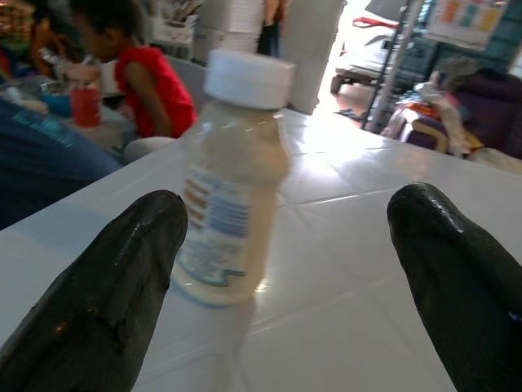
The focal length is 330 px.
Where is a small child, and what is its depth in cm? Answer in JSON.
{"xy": [108, 24], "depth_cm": 87.8}
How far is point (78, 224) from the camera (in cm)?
23.3
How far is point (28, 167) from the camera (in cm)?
52.8
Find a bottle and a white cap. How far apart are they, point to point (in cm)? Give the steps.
Bottle: pixel (238, 163), depth ≈ 16.0 cm
White cap: pixel (241, 79), depth ≈ 14.7 cm
Gap in the image plane ≈ 3.6 cm
Depth gap = 16.0 - 14.7 = 1.3 cm
Distance = sqrt(gap in the image plane^2 + depth gap^2) = sqrt(3.6^2 + 1.3^2) = 3.8 cm
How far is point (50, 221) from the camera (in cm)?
23.0
